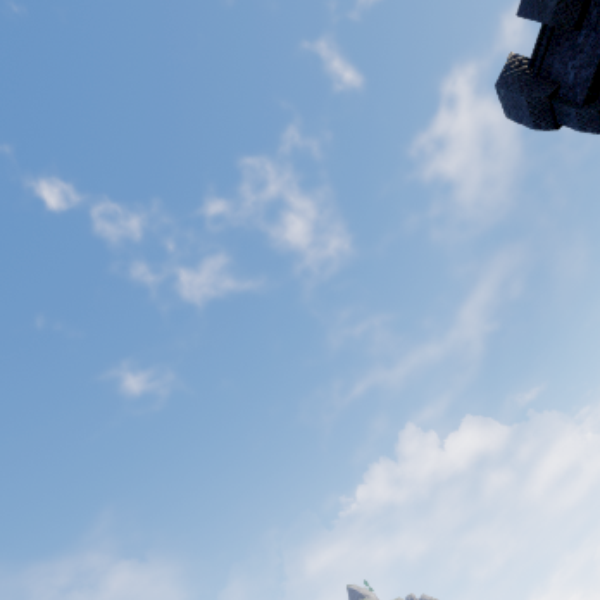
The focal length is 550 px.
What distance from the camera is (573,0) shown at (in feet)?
42.8

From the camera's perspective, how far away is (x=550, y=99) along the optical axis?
14.2 m

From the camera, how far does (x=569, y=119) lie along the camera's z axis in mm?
14295

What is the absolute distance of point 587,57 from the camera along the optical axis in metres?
13.4

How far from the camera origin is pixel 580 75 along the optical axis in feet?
44.6

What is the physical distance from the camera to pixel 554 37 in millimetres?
14054

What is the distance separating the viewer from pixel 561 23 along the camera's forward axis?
13.4m

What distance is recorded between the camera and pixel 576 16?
1312 centimetres
